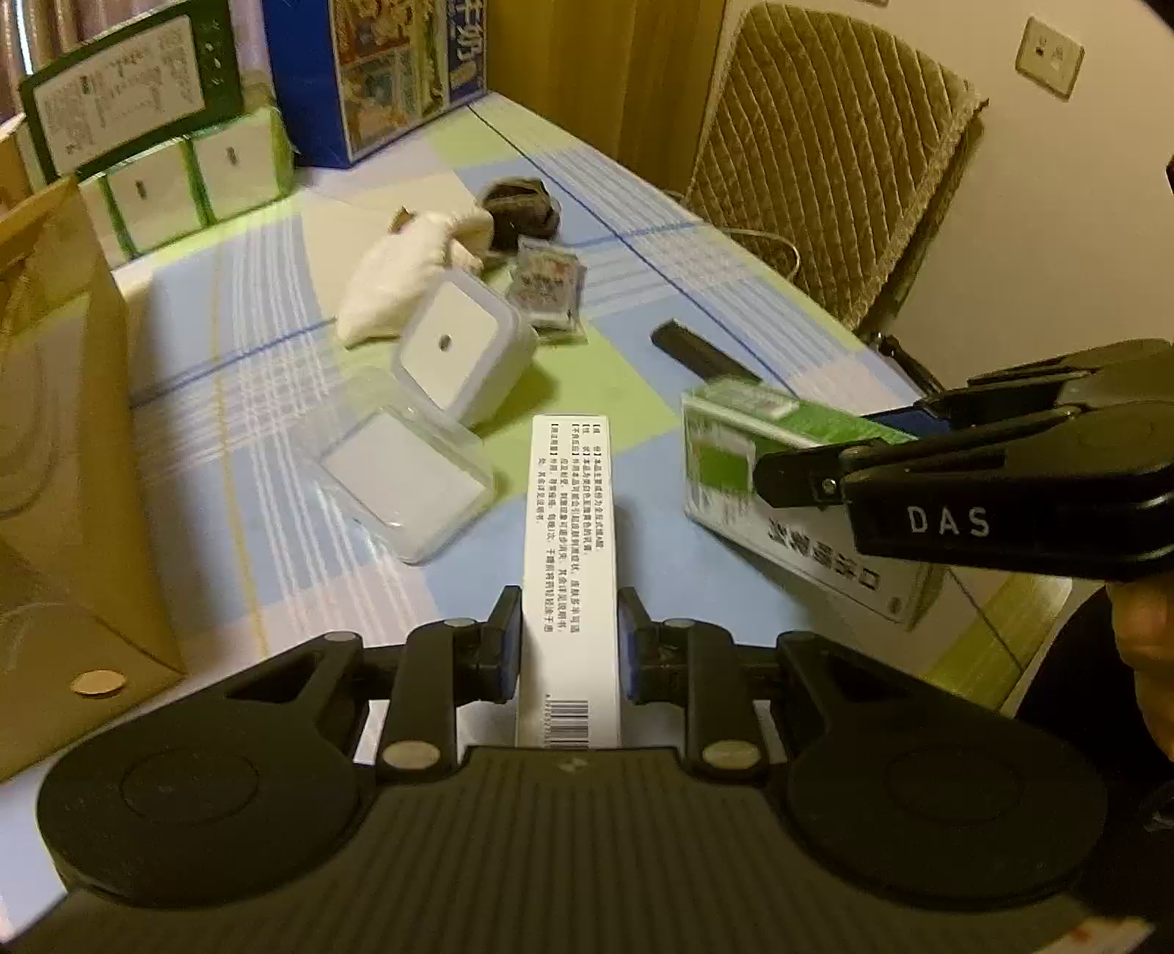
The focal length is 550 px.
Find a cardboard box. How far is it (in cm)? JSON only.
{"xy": [569, 684], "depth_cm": 12.7}
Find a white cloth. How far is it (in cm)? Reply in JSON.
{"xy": [401, 266], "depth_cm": 28.1}
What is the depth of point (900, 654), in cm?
20.3
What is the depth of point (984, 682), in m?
0.19
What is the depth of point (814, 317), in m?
0.35
